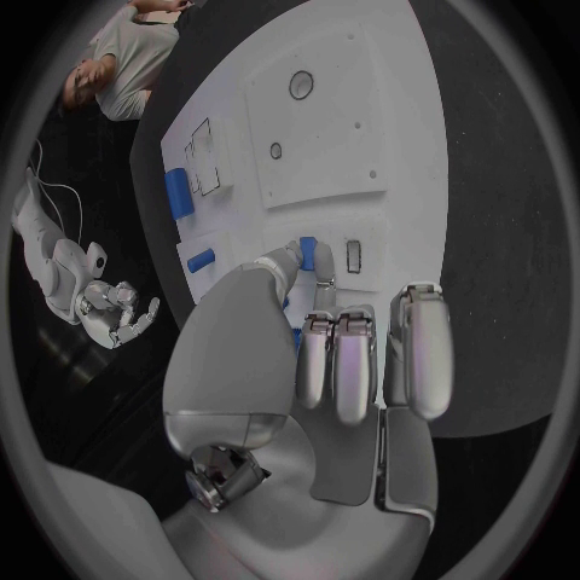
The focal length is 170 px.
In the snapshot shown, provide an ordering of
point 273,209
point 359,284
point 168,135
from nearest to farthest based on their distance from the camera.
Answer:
point 359,284 < point 273,209 < point 168,135

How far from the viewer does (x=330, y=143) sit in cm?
10.2

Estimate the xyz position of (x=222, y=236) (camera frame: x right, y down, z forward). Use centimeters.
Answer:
(-8.7, -5.5, 19.2)

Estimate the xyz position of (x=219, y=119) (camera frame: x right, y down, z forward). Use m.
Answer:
(-0.080, -0.152, 0.134)

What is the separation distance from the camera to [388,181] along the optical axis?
9.9cm

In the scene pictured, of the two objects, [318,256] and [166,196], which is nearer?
[318,256]

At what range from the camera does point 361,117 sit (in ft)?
0.277

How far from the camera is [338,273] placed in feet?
0.454

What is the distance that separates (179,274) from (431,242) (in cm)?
44.5

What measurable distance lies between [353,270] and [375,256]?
2.0 cm

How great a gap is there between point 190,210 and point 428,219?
28.3 centimetres

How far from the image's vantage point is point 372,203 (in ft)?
0.364

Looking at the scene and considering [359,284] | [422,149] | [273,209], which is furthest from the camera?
[273,209]

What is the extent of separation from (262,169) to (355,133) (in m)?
0.085

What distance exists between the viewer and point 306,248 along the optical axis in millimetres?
136

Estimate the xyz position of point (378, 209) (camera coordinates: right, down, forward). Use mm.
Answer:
(67, -50, 110)

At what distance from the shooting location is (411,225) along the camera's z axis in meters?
0.102

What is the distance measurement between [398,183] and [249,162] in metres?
0.138

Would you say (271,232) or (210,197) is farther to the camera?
(210,197)

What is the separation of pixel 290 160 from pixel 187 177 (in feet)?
0.588

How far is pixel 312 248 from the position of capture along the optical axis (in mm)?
134

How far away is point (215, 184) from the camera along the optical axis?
0.499 feet

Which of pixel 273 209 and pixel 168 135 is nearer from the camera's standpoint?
pixel 273 209
